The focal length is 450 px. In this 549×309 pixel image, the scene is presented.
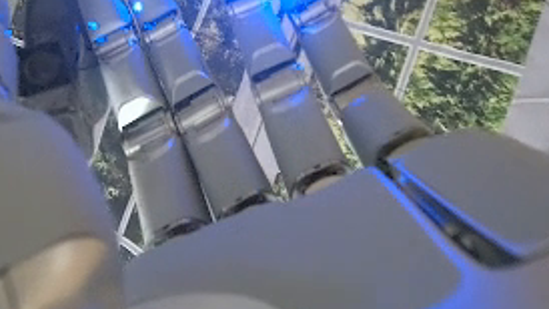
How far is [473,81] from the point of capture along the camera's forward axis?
0.534 metres

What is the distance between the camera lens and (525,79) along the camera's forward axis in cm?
51.5

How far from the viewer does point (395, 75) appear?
0.568 metres

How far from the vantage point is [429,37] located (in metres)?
0.558

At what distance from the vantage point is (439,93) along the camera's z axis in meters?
0.546

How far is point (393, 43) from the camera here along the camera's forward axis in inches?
22.59

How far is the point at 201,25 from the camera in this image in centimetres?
69.6

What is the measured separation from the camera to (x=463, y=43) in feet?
1.784
